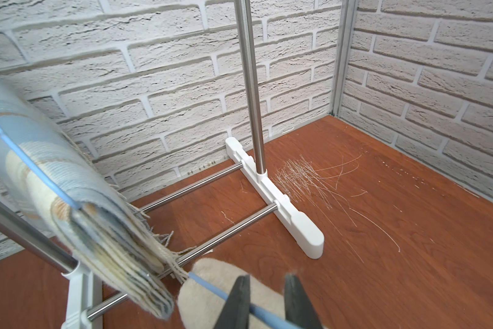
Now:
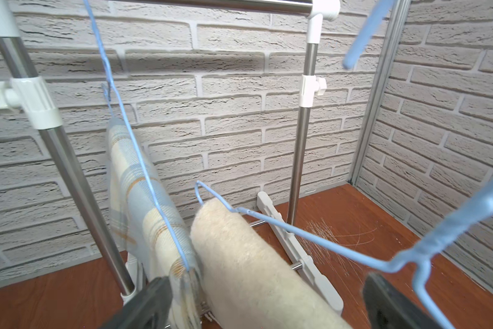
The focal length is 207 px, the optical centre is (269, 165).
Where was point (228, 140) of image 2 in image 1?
[169, 76]
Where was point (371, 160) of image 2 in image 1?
[352, 82]
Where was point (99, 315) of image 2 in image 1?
[49, 298]
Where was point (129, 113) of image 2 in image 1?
[6, 47]
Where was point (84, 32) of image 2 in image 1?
out of view
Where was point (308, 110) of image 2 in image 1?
out of view
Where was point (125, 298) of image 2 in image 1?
[69, 276]
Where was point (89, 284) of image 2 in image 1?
[35, 268]
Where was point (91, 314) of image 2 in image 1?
[39, 299]
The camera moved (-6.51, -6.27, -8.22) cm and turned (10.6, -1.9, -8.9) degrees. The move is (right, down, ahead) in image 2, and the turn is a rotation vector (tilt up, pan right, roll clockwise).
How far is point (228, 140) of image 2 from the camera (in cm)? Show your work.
In image 1: (169, 76)
Lens distortion: small, but non-square pixels can throw off triangulation
Estimated depth ≈ 57.1 cm
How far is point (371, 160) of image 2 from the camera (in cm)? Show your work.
In image 1: (352, 82)
Lens distortion: small, but non-square pixels can throw off triangulation
Estimated depth ≈ 79.8 cm
